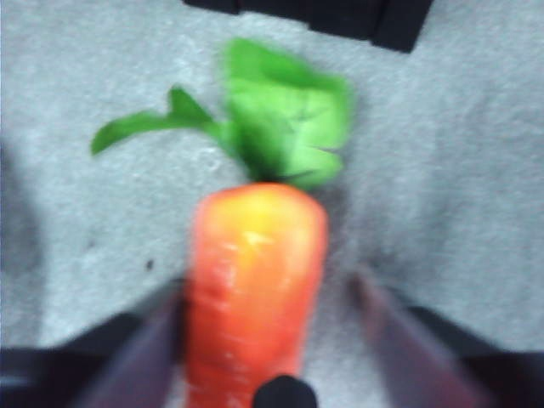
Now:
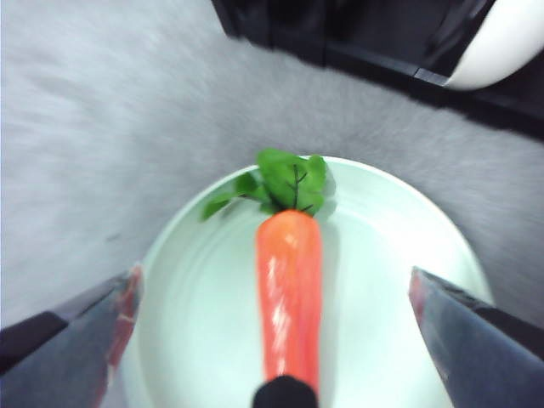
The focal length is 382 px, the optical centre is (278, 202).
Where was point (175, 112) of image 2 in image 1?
out of view
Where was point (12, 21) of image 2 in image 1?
out of view
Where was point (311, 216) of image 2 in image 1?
moved
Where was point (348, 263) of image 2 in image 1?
out of view
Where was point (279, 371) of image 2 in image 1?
out of view
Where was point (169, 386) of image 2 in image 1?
out of view
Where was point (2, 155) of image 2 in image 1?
out of view
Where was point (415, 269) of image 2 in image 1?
on the gripper
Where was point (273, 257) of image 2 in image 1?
moved
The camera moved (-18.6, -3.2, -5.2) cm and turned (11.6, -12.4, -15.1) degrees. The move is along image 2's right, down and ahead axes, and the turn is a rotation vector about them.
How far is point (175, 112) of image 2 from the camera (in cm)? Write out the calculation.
Match in image 1: out of view, so can't triangulate
Estimated depth ≈ 31.8 cm
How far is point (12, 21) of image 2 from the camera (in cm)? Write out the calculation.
Match in image 1: out of view, so can't triangulate
Estimated depth ≈ 42.3 cm
